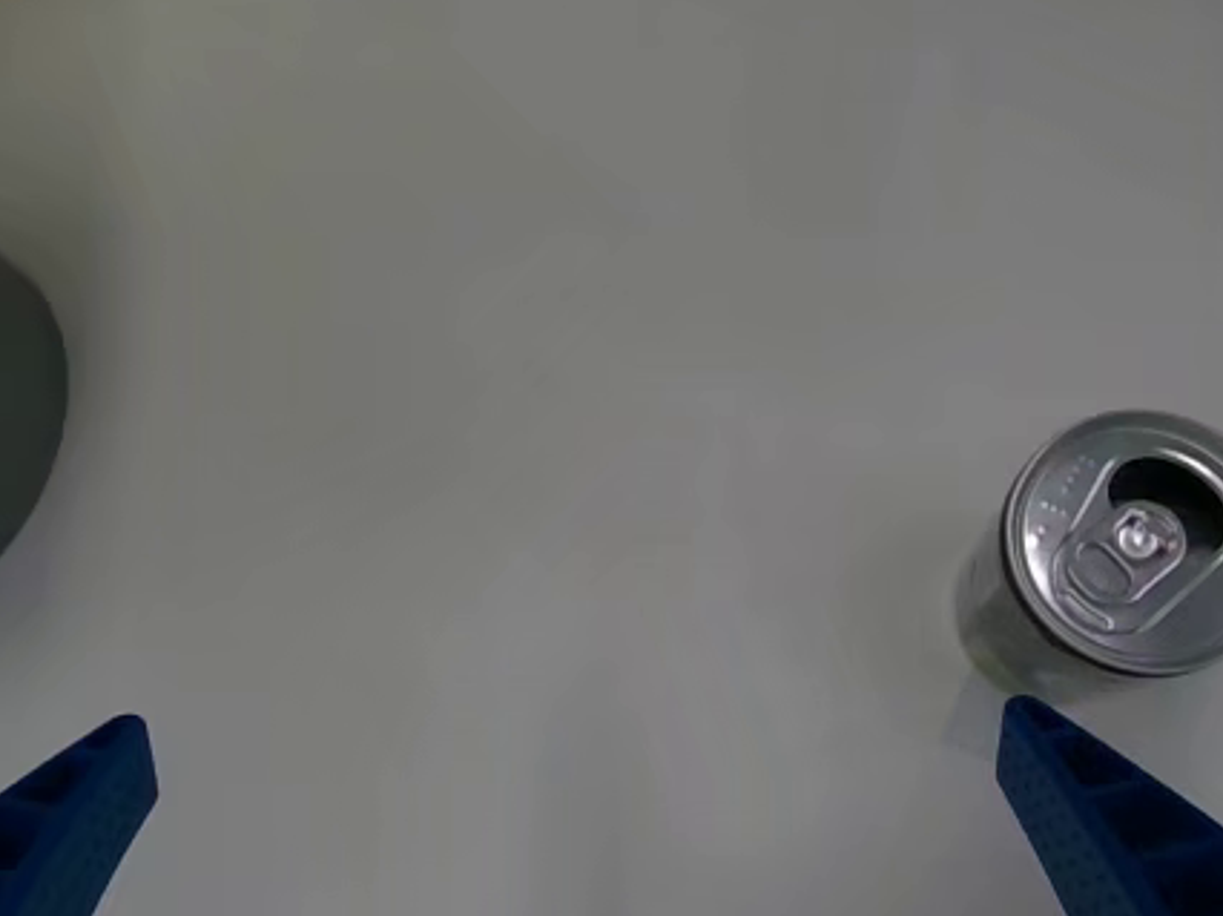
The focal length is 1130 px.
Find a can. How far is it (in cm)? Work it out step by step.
Position in the image: (1115, 547)
Opposite edges: (1088, 420), (1140, 676)
Size in pixels = √((1140 - 1088)² + (676 - 420)²) = 261 px
Actual size ≈ 5.1 cm
Distance = focal length × actual size / size in pixels = 1130 × 5.1 / 261 = 22.1 cm
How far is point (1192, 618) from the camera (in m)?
0.213
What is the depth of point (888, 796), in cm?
30.6
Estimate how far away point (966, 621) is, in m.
0.314
